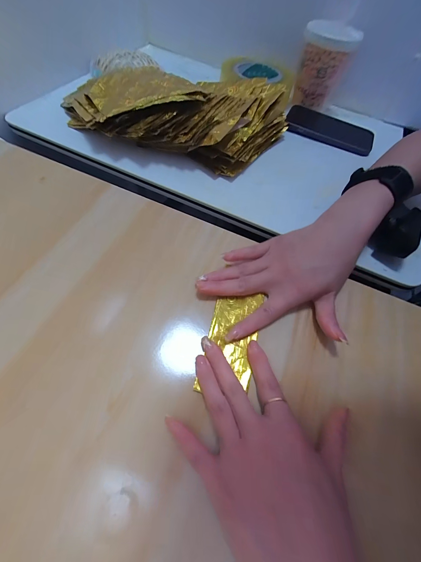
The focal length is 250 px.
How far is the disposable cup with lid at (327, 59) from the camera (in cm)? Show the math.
Opposite edges: (336, 21), (316, 110)
Physical size ≈ 15.4 cm
Size in the image = √((336 - 316)² + (110 - 21)²) = 91 px
Distance = focal length × physical size / size in the image = 250 × 15.4 / 91 = 42.3 cm
